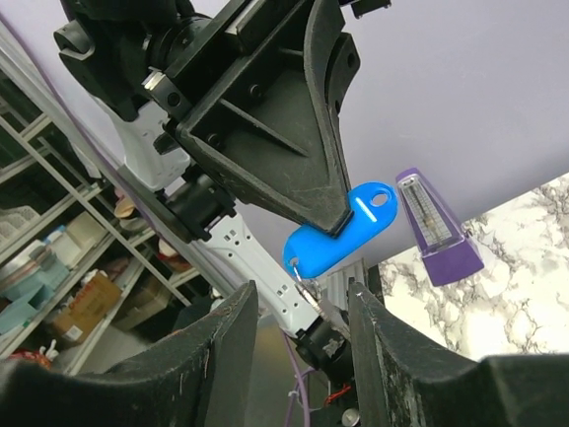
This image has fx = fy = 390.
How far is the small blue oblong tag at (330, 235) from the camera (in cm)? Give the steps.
True size ~ 4.9 cm
Edge pixels: (286, 268), (394, 190)
Apparent size = sqrt((394 - 286)**2 + (268 - 190)**2) = 133 px
Depth = focal length * true size / apparent size = 390 * 4.9 / 133 = 14.4 cm
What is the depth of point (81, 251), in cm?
233.1
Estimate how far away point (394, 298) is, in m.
0.727
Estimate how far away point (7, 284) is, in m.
1.959
